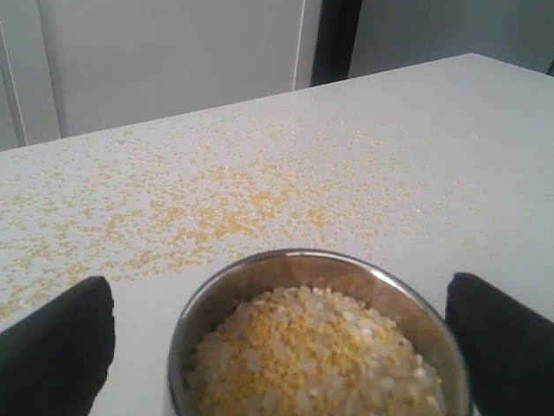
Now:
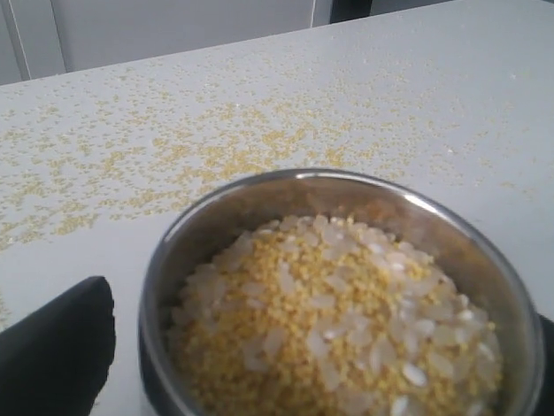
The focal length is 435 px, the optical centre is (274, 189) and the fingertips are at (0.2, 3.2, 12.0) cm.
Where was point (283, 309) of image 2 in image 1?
[276, 371]
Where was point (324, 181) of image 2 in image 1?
[308, 258]
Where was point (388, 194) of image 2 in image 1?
[358, 269]
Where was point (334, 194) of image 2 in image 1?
[315, 267]
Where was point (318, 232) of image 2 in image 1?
[302, 302]
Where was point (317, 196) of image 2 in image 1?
[301, 269]
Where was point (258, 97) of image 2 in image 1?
[246, 159]
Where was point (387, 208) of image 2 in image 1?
[358, 280]
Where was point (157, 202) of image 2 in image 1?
[154, 263]
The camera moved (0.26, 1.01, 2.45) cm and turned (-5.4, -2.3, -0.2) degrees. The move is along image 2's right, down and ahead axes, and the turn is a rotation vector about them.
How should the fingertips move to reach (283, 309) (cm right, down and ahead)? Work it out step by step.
Same point in image 1: (276, 371)
Lens distortion: small, but there's too little parallax to triangulate reliably
Estimated depth ~ 8.0 cm
Right of the camera = (x - centre x) * depth / focal length = (283 - 274) * 8.0 / 435 = 0.2 cm
Down from the camera = (y - centre y) * depth / focal length = (309 - 189) * 8.0 / 435 = 2.2 cm
From the fingertips = (right, down, depth) - fingertips = (0.2, 2.2, 8.0) - (0.2, 3.2, 12.0) = (0.0, -1.0, -4.0) cm
Between the fingers? no
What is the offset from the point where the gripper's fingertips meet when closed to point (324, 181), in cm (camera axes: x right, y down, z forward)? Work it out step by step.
Same point in image 1: (308, 258)
Lens distortion: small
Without the rotation = (308, 258) rotated by (5.4, 2.3, 0.2) degrees = (325, 217)
Disparity in y = 217 - 181 = 36 px
Pixels from centre = 217 - 189 = 28 px
Depth = (focal length * move down - pixels from centre * move ahead) / disparity = (435 * 1.01 - 28 * 2.45) / 36 = (439.35 - 68.6) / 36 = 370.75 / 36 = 10.3 cm
Right of the camera = (x - centre x) * depth / focal length = (324 - 274) * 10.3 / 435 = 1.2 cm
Down from the camera = (y - centre y) * depth / focal length = (181 - 189) * 10.3 / 435 = -0.2 cm
From the fingertips = (right, down, depth) - fingertips = (1.2, -0.2, 10.3) - (0.2, 3.2, 12.0) = (1.0, -3.4, -1.7) cm
Between the fingers? no
